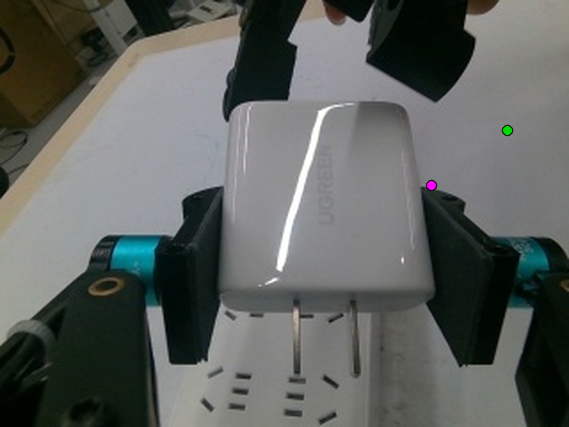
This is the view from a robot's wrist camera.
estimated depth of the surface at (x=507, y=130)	10.1 inches
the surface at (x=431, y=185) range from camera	9.7 inches
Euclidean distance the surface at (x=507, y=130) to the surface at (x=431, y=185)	2.7 inches
